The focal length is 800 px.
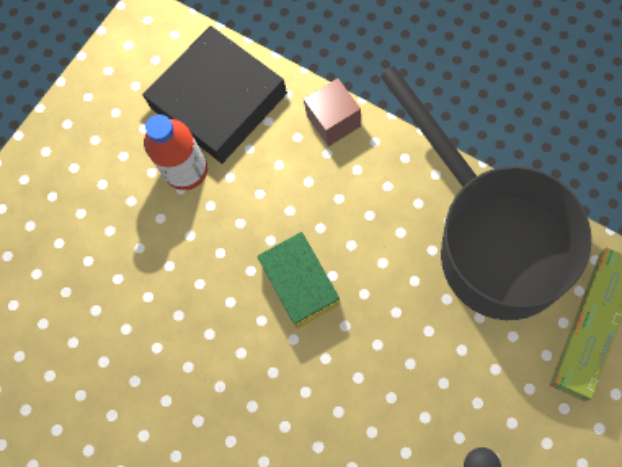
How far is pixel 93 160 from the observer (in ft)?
3.54

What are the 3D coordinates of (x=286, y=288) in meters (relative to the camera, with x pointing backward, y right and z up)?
(-0.968, -0.029, -0.065)

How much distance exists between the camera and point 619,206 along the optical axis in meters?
1.62

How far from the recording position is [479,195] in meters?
0.99

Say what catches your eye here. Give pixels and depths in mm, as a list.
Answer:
- ball (482, 466): 885 mm
- bottle (175, 152): 957 mm
- box (216, 93): 1044 mm
- sponge (299, 280): 969 mm

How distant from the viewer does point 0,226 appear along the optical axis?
41.80 inches

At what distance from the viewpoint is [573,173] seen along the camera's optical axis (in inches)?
65.06

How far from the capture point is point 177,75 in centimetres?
105.6

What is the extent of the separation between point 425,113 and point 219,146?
267 mm

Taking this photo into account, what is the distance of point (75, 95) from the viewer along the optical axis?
1.11m

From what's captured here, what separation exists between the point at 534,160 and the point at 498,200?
706mm

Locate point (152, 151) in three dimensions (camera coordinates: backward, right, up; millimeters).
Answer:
(-958, -185, 98)

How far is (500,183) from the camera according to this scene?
973 mm
